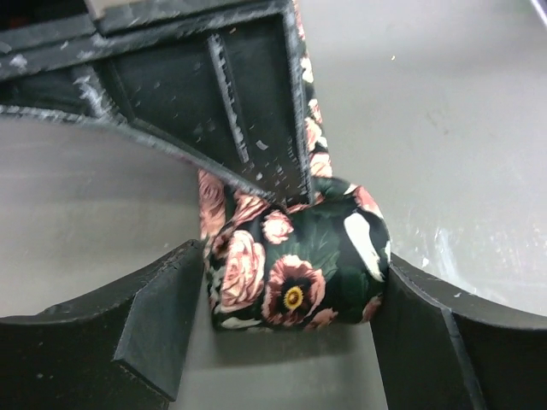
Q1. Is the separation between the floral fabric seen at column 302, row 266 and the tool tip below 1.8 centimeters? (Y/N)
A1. N

